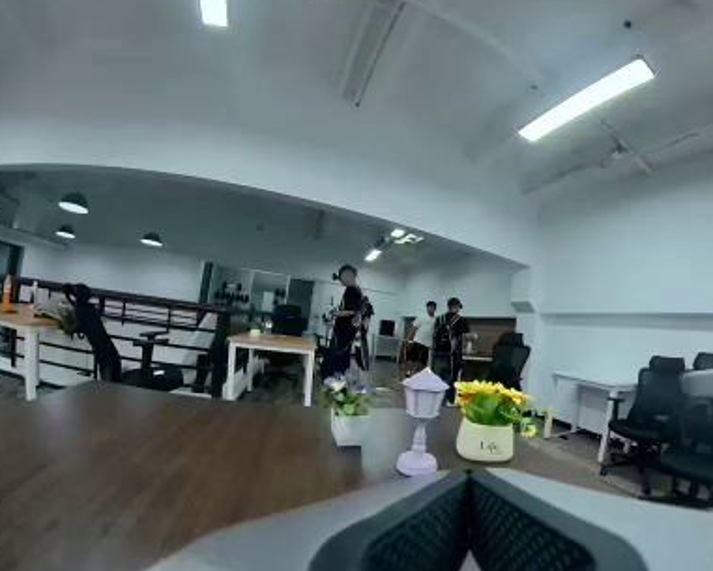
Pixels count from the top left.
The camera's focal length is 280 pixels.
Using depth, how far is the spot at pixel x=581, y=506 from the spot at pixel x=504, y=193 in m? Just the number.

3.93

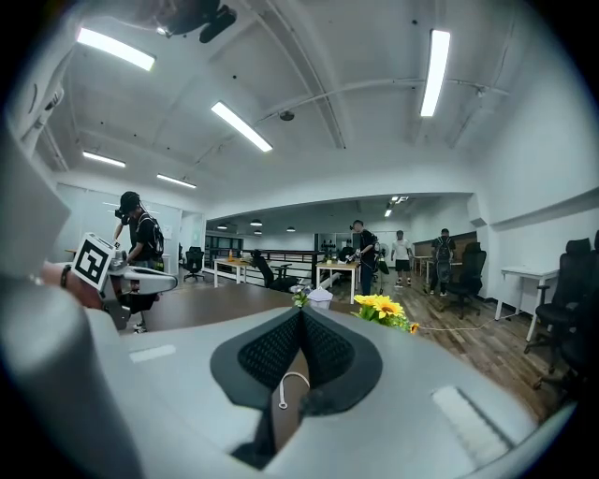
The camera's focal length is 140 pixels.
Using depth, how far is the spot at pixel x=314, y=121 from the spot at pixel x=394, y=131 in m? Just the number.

1.66

